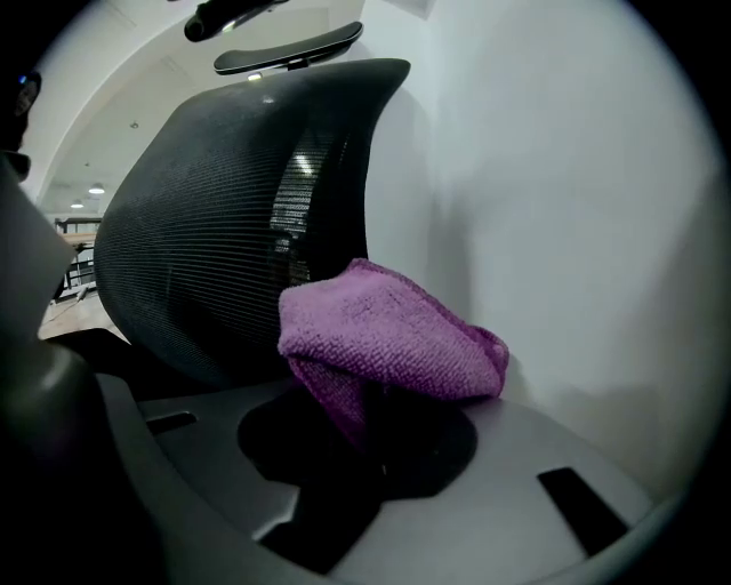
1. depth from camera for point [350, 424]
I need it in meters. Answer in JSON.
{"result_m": 0.069}
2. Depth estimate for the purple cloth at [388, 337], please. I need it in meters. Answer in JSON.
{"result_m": 0.067}
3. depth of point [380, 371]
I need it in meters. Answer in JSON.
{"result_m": 0.063}
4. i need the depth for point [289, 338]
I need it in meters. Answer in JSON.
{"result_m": 0.070}
